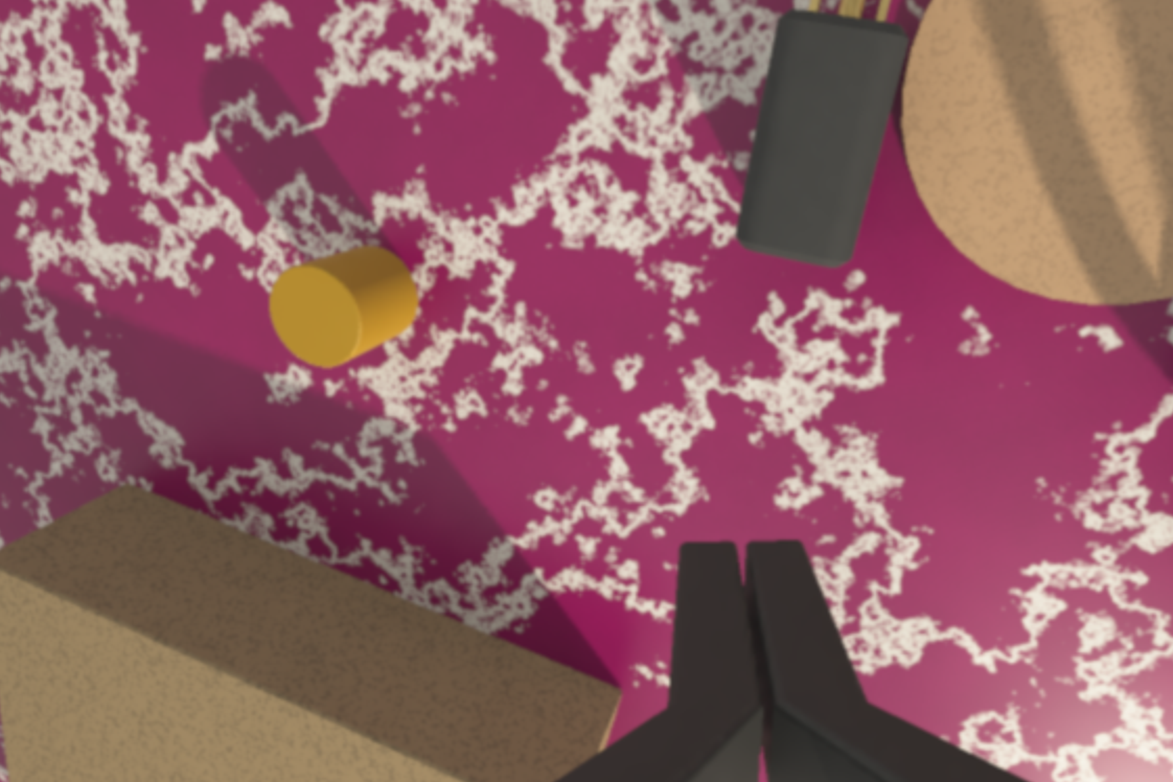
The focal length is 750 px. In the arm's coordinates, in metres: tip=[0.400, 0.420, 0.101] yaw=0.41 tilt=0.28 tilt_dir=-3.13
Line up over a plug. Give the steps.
Plug: pixel (822, 118)
Spot straight below the gripper: (800, 348)
Offset right in the image ≈ 0.004 m
Offset up in the image ≈ 0.056 m
Image right, in the arm's axes = (cos(yaw), sin(yaw)) = (cos(0.41), sin(0.41)) = (0.917, 0.399)
Image up, in the arm's axes = (-sin(yaw), cos(yaw)) = (-0.399, 0.917)
Move = offset right × image right + offset up × image up = 0.004 × (0.917, 0.399) + 0.056 × (-0.399, 0.917) = (-0.019, 0.053) m
Target = tip + move = (0.400, 0.420) + (-0.019, 0.053) = (0.381, 0.473) m
Length of the move = √((-0.019)² + 0.053²) = 0.056 m
Lined up already (within 0.02 m)? 0.056 ≥ 0.02, so no
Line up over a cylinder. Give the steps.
Cylinder: pixel (343, 304)
Spot straight below the gripper: (800, 348)
Offset right in the image ≈ -0.112 m
Offset up in the image ≈ 0.014 m
Image right, in the arm's axes = (cos(yaw), sin(yaw)) = (cos(0.41), sin(0.41)) = (0.917, 0.399)
Image up, in the arm's axes = (-sin(yaw), cos(yaw)) = (-0.399, 0.917)
Move = offset right × image right + offset up × image up = -0.112 × (0.917, 0.399) + 0.014 × (-0.399, 0.917) = (-0.108, -0.032) m
Target = tip + move = (0.400, 0.420) + (-0.108, -0.032) = (0.292, 0.388) m
Length of the move = √((-0.108)² + (-0.032)²) = 0.113 m
Lined up already (within 0.02 m)? 0.113 ≥ 0.02, so no
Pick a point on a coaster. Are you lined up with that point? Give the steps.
Coaster: pixel (1125, 78)
Spot straight below the gripper: (800, 348)
Offset right in the image ≈ 0.062 m
Offset up in the image ≈ 0.062 m
Image right, in the arm's axes = (cos(yaw), sin(yaw)) = (cos(0.41), sin(0.41)) = (0.917, 0.399)
Image up, in the arm's axes = (-sin(yaw), cos(yaw)) = (-0.399, 0.917)
Move = offset right × image right + offset up × image up = 0.062 × (0.917, 0.399) + 0.062 × (-0.399, 0.917) = (0.032, 0.082) m
Target = tip + move = (0.400, 0.420) + (0.032, 0.082) = (0.432, 0.502) m
Length of the move = √(0.032² + 0.082²) = 0.088 m
Lined up (within 0.02 m)? 0.088 ≥ 0.02, so no
